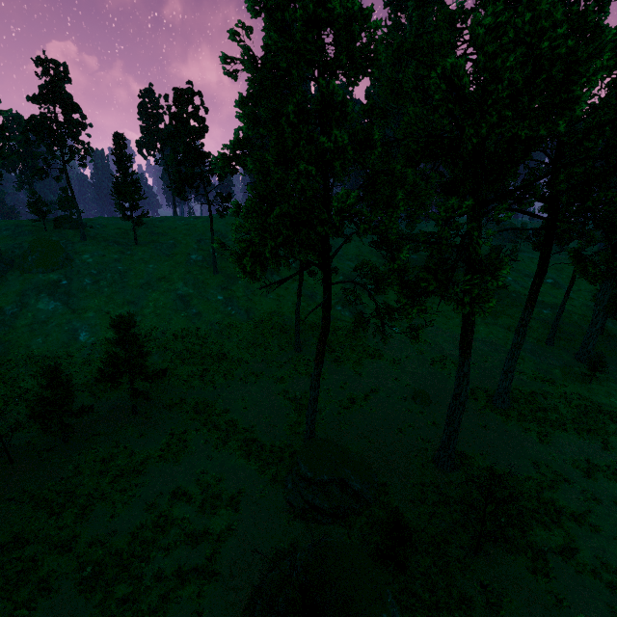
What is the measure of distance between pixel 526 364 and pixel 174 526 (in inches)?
1385

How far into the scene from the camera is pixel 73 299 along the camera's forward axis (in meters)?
37.8

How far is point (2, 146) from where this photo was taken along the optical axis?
52.7m

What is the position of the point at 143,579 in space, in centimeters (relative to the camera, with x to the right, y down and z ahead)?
(-808, 1326, 1508)

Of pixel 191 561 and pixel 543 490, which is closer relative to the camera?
pixel 191 561

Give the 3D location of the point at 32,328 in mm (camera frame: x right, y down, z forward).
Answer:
(-29377, 2102, 32812)

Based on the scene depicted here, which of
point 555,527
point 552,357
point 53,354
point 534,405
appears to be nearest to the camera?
point 555,527

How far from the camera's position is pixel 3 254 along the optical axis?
138 feet

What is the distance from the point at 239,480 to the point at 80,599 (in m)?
8.90

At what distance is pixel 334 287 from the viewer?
160 ft

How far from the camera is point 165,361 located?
3284cm

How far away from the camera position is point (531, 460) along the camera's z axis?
73.3 ft

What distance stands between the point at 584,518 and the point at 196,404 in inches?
1110

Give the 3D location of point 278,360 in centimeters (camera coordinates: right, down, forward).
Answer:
(-334, 567, 3391)

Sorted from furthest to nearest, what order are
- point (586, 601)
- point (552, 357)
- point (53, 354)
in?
point (552, 357) > point (53, 354) > point (586, 601)

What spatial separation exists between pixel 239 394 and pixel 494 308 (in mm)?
37980

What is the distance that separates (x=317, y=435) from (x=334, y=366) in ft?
30.6

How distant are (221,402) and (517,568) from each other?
898 inches

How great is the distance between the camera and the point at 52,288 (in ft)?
124

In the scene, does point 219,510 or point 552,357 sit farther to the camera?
point 552,357

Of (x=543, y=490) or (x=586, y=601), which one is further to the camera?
(x=543, y=490)

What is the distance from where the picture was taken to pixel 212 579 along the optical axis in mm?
15352

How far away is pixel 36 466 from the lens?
1967 cm
